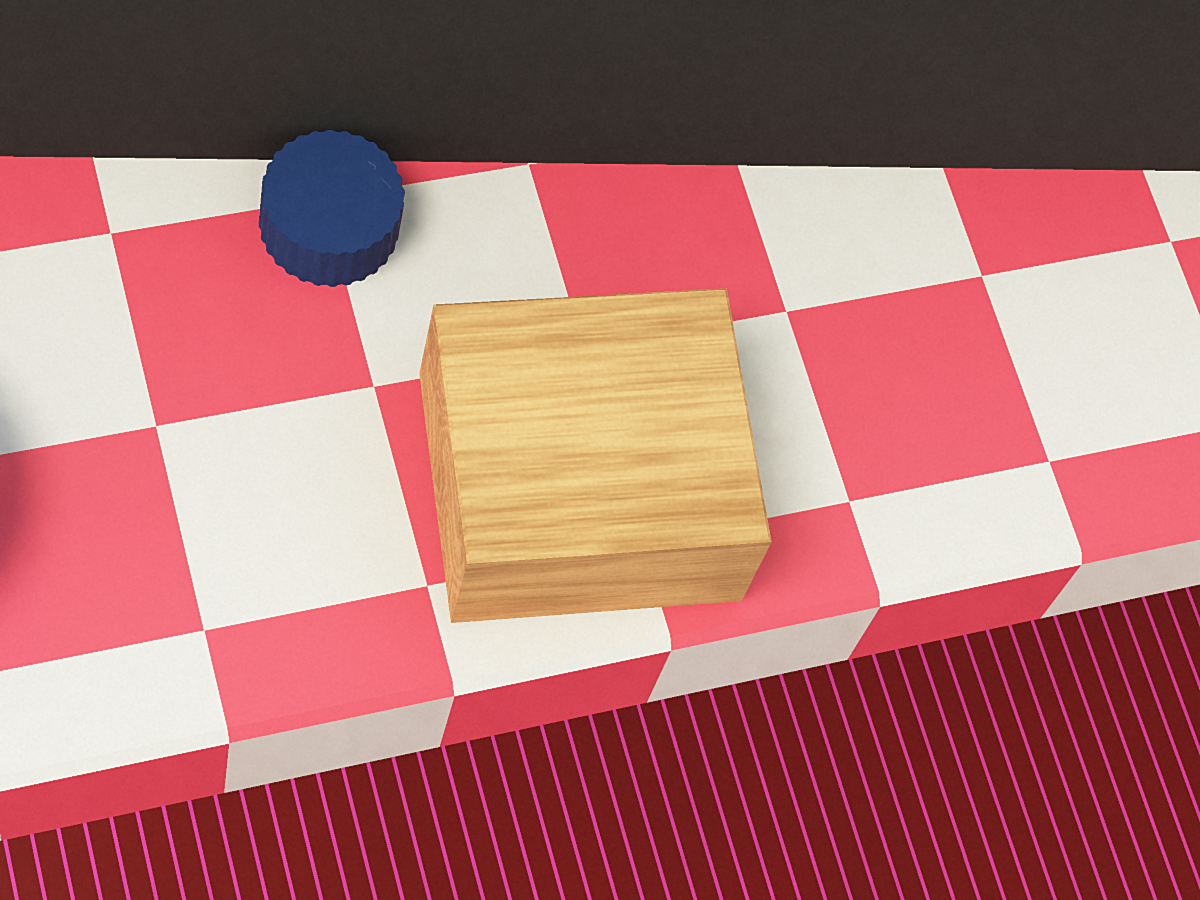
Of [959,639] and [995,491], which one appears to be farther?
[959,639]

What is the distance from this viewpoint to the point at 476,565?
18.71 inches

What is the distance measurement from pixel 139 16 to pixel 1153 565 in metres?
0.207

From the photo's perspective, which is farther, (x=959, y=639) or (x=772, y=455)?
(x=959, y=639)

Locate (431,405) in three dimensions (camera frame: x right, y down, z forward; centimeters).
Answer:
(-2.9, -0.8, 50.4)

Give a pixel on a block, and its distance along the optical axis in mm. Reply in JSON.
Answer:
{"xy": [591, 454], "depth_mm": 485}

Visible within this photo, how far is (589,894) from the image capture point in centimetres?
134.9

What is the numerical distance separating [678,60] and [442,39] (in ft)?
0.139

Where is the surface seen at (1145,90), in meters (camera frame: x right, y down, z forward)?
(0.099, -0.065, 0.531)

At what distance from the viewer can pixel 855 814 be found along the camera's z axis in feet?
4.543

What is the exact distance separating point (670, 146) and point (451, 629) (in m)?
0.102

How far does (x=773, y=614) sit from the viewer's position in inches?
19.99

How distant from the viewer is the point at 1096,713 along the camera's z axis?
4.676 ft

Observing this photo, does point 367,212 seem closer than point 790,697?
Yes

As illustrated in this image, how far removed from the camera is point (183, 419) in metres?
0.507

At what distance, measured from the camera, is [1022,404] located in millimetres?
533

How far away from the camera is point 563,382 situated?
49.0 centimetres

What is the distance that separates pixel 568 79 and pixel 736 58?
0.030m
